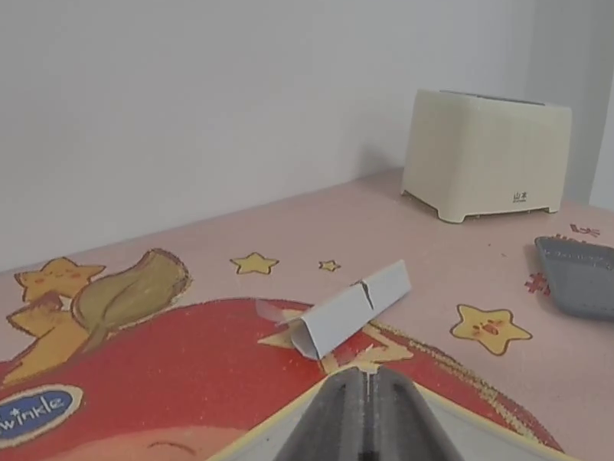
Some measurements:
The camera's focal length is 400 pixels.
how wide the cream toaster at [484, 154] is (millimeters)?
151 mm
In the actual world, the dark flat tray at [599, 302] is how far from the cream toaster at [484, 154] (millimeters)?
228 mm
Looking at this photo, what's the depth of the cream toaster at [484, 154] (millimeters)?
487 mm
